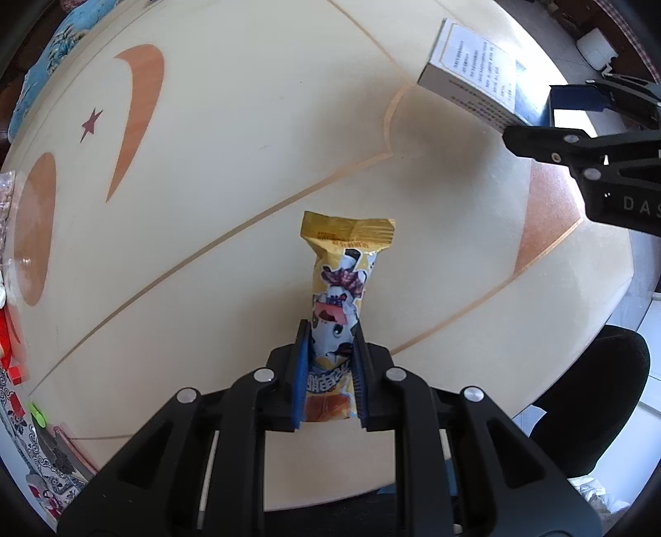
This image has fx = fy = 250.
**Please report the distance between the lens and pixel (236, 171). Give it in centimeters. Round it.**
Approximately 14 cm.

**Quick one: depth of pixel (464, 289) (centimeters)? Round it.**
14 cm.

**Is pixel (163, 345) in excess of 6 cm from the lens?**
yep

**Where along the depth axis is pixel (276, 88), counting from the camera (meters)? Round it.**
About 0.13 m.

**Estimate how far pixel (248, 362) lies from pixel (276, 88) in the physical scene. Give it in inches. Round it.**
7 in

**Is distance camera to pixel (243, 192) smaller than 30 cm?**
yep

